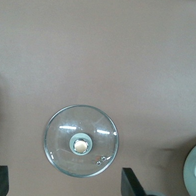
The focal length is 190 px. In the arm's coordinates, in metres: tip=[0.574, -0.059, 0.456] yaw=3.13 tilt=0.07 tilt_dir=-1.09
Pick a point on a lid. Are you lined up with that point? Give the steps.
Lid: pixel (80, 140)
Where the gripper would land: (79, 120)
Gap right in the picture ≈ 0.006 m
Gap up in the picture ≈ -0.055 m
Picture right, in the arm's axes = (cos(yaw), sin(yaw)) = (cos(3.13), sin(3.13)) = (-1.000, 0.012)
Picture up, in the arm's axes = (-sin(yaw), cos(yaw)) = (-0.012, -1.000)
Move = gap right · picture right + gap up · picture up = 0.006 · (-1.000, 0.012) + (-0.055) · (-0.012, -1.000) = (-0.005, 0.055) m
Goal = tip + move = (0.574, -0.059) + (-0.005, 0.055) = (0.569, -0.004) m
Distance to move = √((-0.005)² + 0.055²) = 0.055 m
Lined up (within 0.02 m)? 0.055 ≥ 0.02, so no
